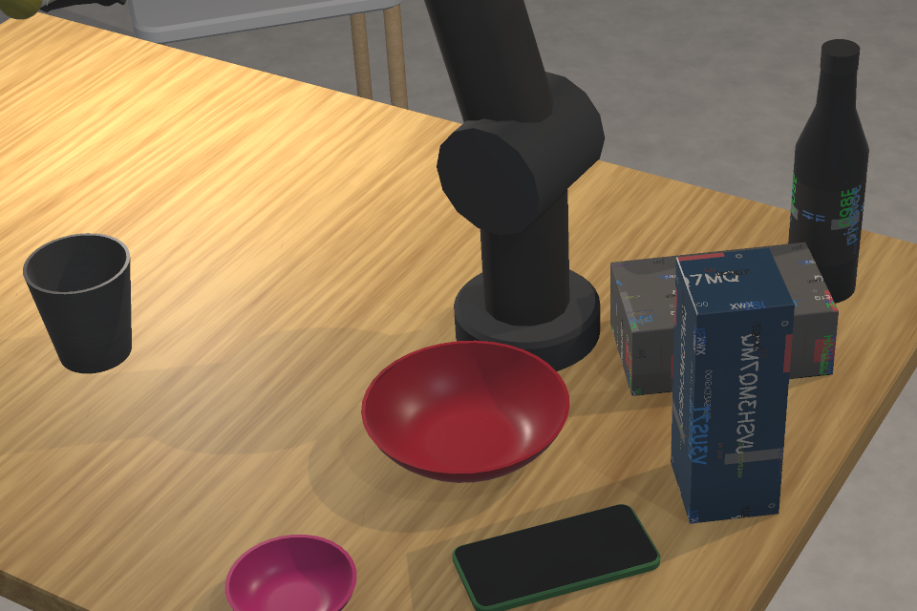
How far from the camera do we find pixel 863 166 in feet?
4.750

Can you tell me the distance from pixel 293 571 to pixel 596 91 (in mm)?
2290

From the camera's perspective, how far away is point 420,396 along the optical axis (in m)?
1.423

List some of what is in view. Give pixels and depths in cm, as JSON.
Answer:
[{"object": "bowl", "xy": [465, 410], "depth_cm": 142.1}, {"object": "bottle", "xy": [832, 173], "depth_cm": 143.9}]

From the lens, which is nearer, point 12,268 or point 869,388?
point 869,388

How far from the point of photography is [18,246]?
5.426ft

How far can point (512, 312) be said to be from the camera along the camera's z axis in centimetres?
145.0

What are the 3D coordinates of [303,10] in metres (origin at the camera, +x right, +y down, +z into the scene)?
(-0.245, -0.467, 2.795)

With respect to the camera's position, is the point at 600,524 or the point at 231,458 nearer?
the point at 600,524

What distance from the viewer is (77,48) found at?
1971mm

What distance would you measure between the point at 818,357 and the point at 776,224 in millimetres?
224

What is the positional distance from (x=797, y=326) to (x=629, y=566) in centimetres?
26.5

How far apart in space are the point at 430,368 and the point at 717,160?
6.194 feet

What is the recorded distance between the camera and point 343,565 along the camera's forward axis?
1266 mm

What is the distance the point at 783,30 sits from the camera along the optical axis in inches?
142.41

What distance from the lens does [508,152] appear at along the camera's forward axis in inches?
52.60

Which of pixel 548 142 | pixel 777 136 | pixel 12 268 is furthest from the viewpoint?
pixel 777 136

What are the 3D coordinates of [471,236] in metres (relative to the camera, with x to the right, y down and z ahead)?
(0.012, -0.064, 1.629)
